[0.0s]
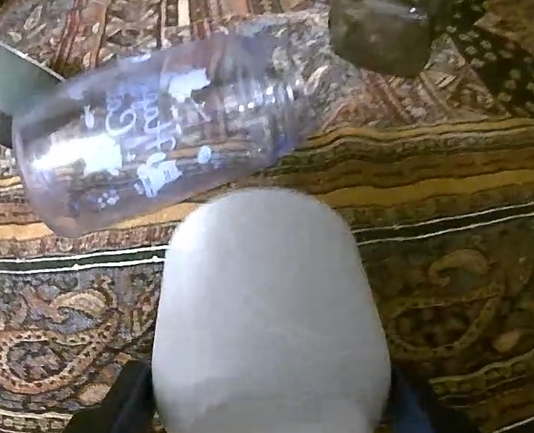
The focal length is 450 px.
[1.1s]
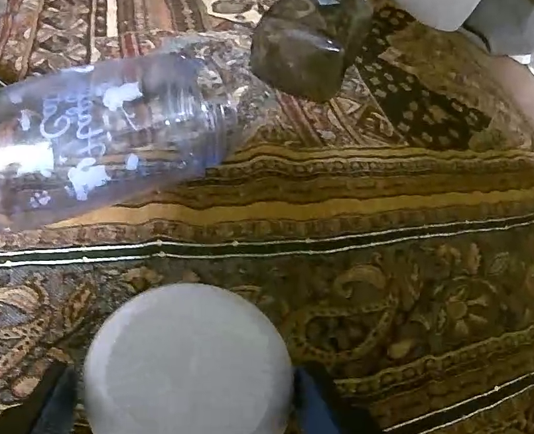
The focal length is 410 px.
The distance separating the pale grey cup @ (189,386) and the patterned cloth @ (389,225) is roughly 15.6 cm.
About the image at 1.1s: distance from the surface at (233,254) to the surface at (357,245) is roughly 6.7 cm
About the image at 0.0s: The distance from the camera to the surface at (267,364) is 10.0 cm.
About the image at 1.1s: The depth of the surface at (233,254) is 19.4 cm.
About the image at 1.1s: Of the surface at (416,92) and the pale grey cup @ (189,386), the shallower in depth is the pale grey cup @ (189,386).
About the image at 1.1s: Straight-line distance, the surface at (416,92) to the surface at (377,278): 18.1 cm.
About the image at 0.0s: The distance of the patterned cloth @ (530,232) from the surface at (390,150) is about 8.3 cm.
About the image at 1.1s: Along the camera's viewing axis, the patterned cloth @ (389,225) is 22.3 cm out.
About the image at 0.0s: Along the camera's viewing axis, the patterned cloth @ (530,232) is 19.0 cm out.
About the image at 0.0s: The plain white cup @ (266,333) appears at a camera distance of 10.3 cm.
